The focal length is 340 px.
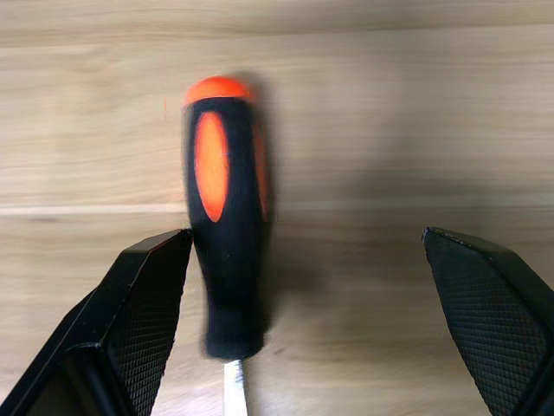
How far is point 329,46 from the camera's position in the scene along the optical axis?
0.126m

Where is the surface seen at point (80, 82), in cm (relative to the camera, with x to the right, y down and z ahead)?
(-7.6, -5.0, 13.0)

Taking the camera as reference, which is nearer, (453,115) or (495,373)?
(495,373)

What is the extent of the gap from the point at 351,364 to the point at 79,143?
124mm

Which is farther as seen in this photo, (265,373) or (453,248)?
(265,373)

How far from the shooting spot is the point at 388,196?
11.7 centimetres

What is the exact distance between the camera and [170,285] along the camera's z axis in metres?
0.086

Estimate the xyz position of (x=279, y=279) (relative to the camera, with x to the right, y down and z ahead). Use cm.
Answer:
(0.1, 2.3, 11.3)

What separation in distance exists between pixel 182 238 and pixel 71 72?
89 millimetres

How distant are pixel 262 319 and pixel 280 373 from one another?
0.018 metres

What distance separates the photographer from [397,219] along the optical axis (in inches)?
4.55

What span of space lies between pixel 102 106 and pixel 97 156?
0.020 m

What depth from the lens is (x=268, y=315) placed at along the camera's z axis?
112mm

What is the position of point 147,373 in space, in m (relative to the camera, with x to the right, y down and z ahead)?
(-0.027, 0.034, 0.072)

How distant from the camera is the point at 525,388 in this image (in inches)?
2.43

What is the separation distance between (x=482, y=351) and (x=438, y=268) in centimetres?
2.5

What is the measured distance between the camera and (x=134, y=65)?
0.423ft

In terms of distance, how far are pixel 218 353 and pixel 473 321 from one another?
69 millimetres

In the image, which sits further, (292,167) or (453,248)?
(292,167)

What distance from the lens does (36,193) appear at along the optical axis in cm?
12.6

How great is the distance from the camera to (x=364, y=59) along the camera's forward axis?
0.408 feet
